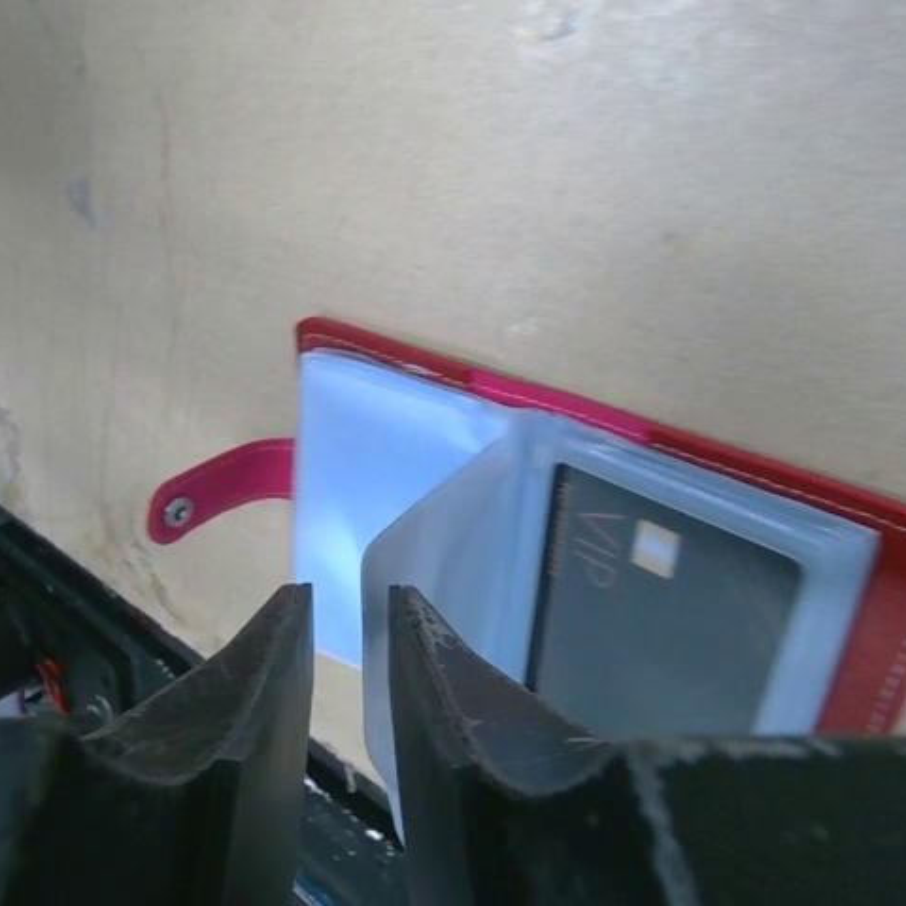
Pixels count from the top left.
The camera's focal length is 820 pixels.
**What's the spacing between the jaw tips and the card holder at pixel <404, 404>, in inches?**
Around 2.8 in, I'd say.

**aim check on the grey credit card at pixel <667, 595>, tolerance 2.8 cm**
Nope.

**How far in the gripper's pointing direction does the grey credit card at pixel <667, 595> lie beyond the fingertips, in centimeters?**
I'd say 1.3 cm.

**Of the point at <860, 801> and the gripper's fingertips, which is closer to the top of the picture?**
The gripper's fingertips are closer to the top edge than the point at <860, 801>.

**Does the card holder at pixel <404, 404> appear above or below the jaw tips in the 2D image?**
The card holder at pixel <404, 404> appears above the jaw tips in the 2D image.

